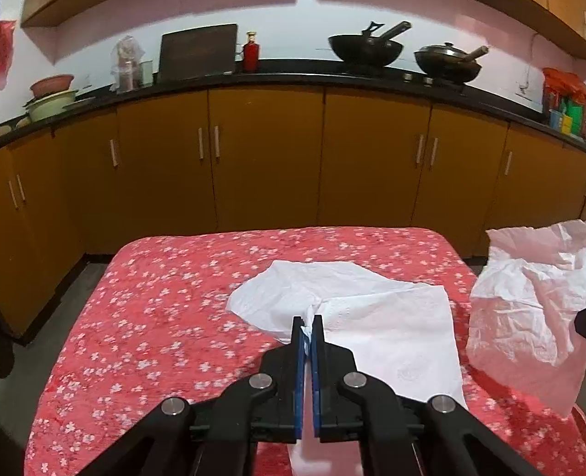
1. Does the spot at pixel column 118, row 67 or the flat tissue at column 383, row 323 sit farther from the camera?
spot at pixel column 118, row 67
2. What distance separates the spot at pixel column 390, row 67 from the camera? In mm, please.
1211
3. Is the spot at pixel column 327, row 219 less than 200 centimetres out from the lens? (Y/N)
Y.
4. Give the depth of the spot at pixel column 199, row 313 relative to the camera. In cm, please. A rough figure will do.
29
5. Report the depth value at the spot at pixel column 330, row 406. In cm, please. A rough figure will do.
7
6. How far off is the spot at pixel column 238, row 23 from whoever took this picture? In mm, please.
1111
